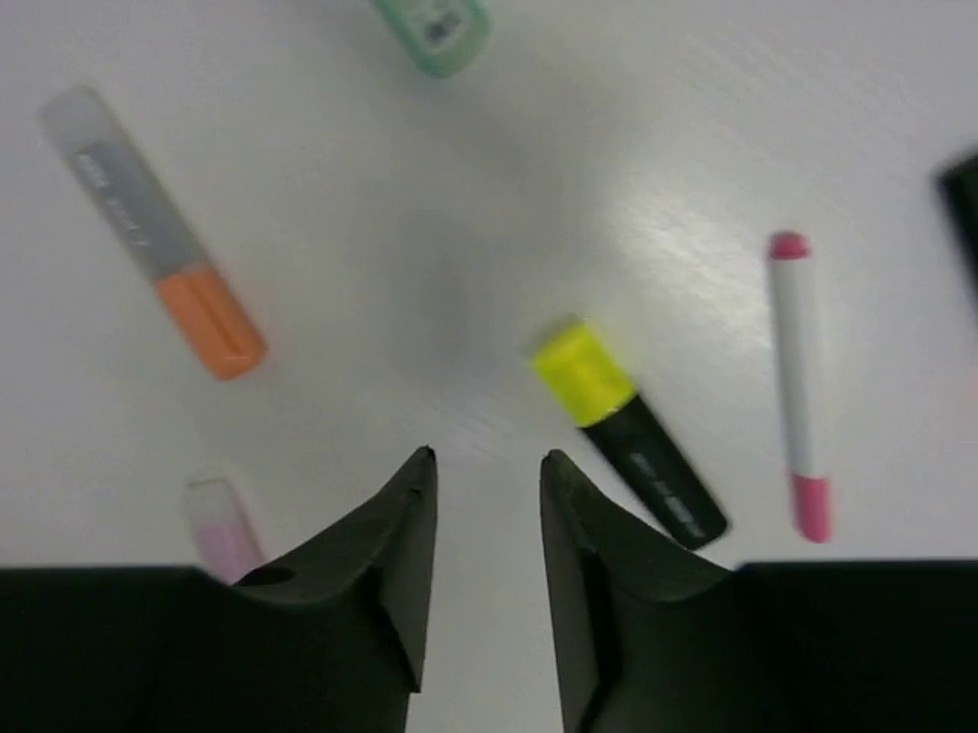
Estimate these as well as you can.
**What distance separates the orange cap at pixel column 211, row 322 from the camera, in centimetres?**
Close to 23.2 cm.

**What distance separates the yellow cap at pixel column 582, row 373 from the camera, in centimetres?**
Close to 22.1 cm.

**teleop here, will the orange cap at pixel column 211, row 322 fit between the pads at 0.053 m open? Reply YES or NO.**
YES

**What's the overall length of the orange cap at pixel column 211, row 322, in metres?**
0.045 m, roughly.

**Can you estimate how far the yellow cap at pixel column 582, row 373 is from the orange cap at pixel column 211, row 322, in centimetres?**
Around 14.4 cm, point to point.

